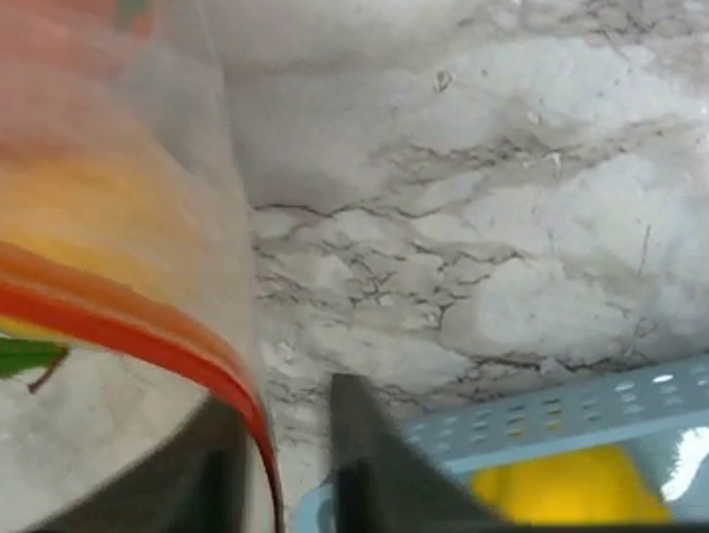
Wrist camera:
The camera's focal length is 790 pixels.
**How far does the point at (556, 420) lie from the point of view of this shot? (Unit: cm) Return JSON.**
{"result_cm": 29.7}

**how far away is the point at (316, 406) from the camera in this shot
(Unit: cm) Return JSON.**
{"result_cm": 38.2}

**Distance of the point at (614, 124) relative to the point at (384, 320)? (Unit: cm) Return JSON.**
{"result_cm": 13.0}

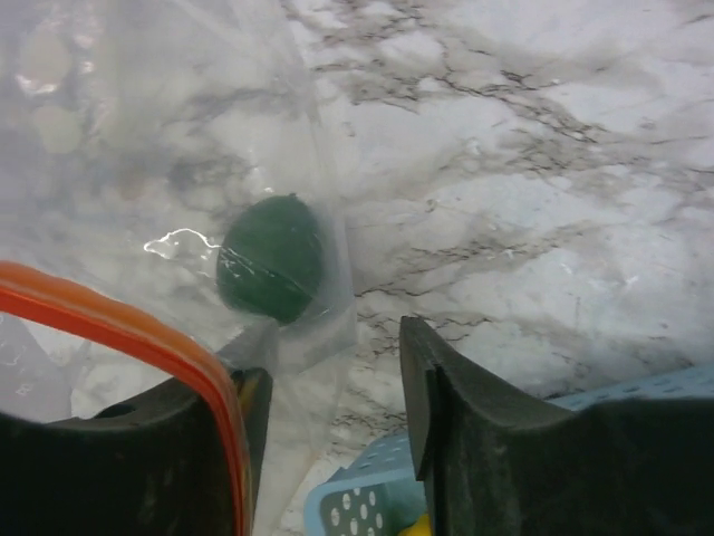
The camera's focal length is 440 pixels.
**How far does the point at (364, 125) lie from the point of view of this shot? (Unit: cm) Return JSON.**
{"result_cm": 30.1}

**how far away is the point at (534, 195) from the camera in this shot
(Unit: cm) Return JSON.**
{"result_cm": 26.8}

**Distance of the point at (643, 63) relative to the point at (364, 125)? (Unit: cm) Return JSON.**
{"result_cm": 16.9}

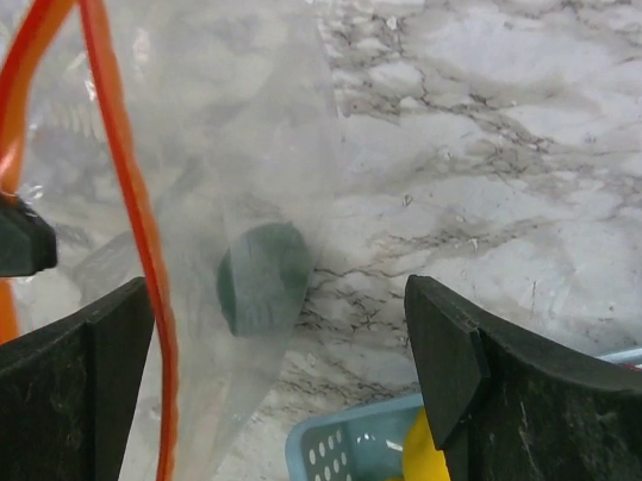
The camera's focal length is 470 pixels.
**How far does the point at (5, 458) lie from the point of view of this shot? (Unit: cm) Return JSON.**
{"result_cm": 7.1}

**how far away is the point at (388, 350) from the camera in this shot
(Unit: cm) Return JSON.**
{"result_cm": 35.3}

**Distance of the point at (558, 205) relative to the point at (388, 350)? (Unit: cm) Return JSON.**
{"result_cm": 15.7}

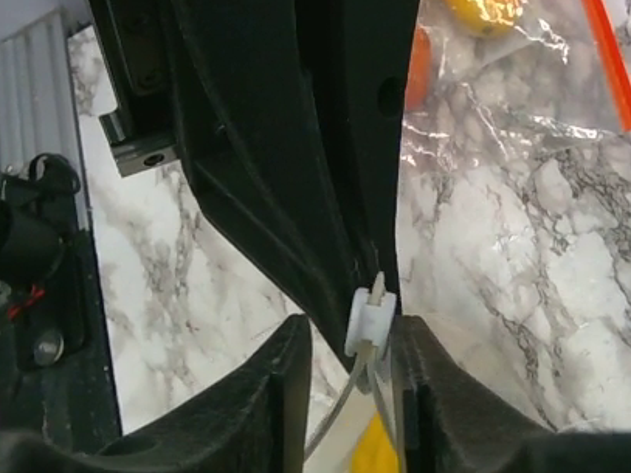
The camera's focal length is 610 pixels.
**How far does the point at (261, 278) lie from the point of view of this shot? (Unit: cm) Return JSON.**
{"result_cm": 47.3}

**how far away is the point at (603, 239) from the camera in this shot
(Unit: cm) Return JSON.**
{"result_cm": 37.7}

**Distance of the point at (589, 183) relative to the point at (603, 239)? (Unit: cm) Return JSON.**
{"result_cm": 4.1}

